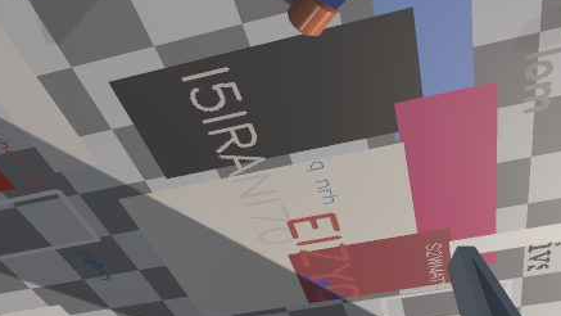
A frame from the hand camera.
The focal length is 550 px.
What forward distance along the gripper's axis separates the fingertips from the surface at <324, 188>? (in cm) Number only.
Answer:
5.8
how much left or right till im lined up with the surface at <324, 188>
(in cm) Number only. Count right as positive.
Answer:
3.7
